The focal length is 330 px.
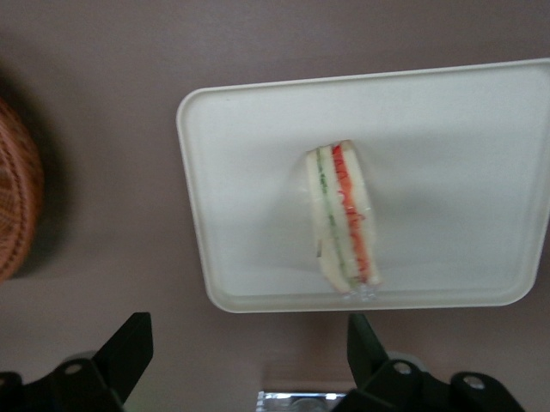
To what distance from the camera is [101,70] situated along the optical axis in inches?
13.21

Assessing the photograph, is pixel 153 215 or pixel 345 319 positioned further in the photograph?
pixel 345 319

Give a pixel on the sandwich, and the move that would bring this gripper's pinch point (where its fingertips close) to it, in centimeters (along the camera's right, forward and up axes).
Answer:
(344, 215), offset (7.6, 15.6, 4.7)

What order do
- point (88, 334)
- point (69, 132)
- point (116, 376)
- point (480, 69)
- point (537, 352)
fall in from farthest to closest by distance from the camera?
point (88, 334), point (537, 352), point (69, 132), point (480, 69), point (116, 376)

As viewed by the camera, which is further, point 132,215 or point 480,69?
point 132,215

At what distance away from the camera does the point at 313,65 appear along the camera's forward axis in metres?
0.32

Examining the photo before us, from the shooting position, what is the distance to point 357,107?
32.9 cm

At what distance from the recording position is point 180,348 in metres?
0.46

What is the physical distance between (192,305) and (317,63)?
323 millimetres

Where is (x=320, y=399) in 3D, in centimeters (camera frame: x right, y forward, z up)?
(6.1, 46.9, -26.8)

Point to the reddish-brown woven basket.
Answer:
(13,215)

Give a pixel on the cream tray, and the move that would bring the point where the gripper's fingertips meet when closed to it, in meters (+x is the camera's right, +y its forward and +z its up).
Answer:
(192, 171), offset (-0.080, 0.201, 0.095)

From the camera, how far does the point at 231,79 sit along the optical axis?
0.33 m

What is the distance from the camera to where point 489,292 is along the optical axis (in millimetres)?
389

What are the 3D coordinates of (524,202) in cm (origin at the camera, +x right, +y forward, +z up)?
(26.0, 34.8, 0.9)

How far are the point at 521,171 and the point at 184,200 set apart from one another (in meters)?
0.36

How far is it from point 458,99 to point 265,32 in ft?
0.64

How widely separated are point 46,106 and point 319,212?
308 millimetres

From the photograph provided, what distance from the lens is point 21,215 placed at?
0.33 meters

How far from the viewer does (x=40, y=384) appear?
103 mm
